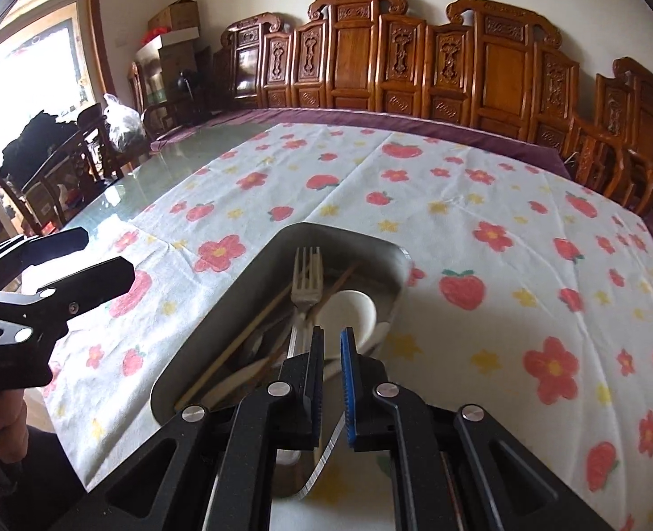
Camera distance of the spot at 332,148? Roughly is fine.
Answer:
20 inches
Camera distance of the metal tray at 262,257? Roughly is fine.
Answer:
9 inches
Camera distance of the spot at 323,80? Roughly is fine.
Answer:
46 inches
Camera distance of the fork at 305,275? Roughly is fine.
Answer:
10 inches
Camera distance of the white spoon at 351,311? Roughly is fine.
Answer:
8 inches
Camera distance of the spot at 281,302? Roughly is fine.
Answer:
10 inches
